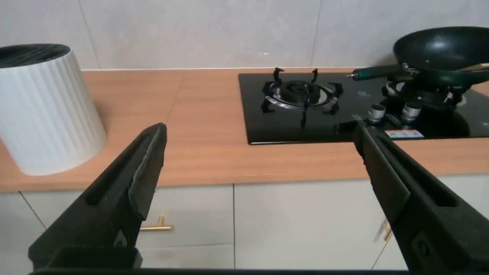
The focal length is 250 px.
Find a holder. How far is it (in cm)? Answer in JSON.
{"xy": [46, 107], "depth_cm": 38.9}
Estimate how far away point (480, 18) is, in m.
0.87
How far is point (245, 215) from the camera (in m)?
0.52
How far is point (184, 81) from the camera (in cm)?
80.4
